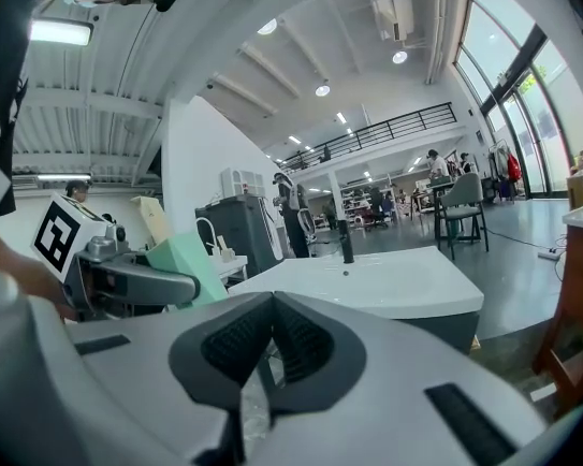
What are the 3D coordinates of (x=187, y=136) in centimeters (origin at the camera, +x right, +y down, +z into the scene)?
(-114.6, -104.6, 139.0)

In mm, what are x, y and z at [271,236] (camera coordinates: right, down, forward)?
(-225, 44, 1790)

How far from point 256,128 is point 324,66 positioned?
12.970 feet

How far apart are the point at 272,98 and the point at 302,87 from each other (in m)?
1.25

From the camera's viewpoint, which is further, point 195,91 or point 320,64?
point 320,64

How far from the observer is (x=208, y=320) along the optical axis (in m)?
0.07

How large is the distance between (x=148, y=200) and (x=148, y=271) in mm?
131

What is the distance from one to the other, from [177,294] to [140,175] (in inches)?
171.41

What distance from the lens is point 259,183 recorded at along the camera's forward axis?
133.55 inches

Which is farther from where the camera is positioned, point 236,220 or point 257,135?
point 257,135

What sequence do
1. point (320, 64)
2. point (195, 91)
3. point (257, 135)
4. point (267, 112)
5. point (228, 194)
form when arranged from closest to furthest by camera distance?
point (195, 91), point (228, 194), point (320, 64), point (267, 112), point (257, 135)

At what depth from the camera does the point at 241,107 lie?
16.386 ft

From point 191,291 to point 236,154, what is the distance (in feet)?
11.91

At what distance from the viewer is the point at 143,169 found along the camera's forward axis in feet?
7.98

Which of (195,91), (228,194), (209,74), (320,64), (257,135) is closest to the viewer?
(209,74)

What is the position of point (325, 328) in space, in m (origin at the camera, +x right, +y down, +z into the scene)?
(0.016, 0.043, 0.068)

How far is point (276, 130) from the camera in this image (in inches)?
247.92

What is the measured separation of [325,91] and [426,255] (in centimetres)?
605.7

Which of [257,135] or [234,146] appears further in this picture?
[257,135]

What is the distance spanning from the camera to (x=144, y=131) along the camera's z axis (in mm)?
1704

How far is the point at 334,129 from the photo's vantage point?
19.891 feet

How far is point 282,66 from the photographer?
3688 millimetres

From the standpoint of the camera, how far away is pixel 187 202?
4.559ft
